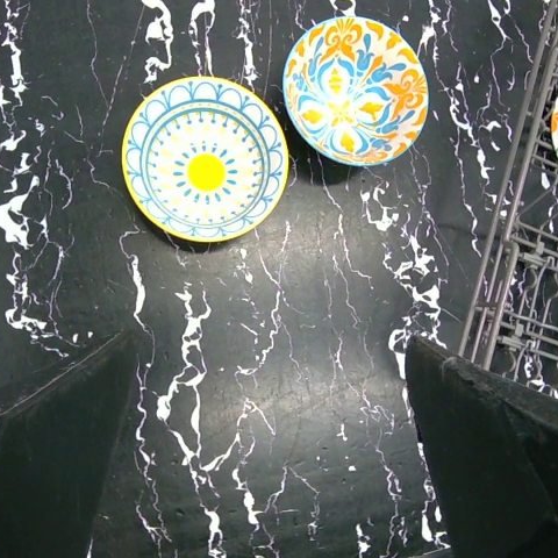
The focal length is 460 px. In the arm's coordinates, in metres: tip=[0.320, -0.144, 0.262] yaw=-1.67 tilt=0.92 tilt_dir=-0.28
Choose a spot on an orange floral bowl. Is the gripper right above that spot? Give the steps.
Orange floral bowl: pixel (353, 78)
Where the gripper would land: (210, 311)
Gap right in the picture ≈ 0.124 m
Gap up in the picture ≈ 0.206 m
Picture right, in the arm's axes = (cos(yaw), sin(yaw)) = (cos(-1.67), sin(-1.67)) = (-0.099, -0.995)
Picture up, in the arm's axes = (-sin(yaw), cos(yaw)) = (0.995, -0.099)
Move = gap right · picture right + gap up · picture up = 0.124 · (-0.099, -0.995) + 0.206 · (0.995, -0.099) = (0.193, -0.144) m
New position = tip + move = (0.320, -0.144) + (0.193, -0.144) = (0.513, -0.288) m
Length of the move = √(0.193² + (-0.144)²) = 0.241 m
Lined up (within 0.02 m)? 0.241 ≥ 0.02, so no
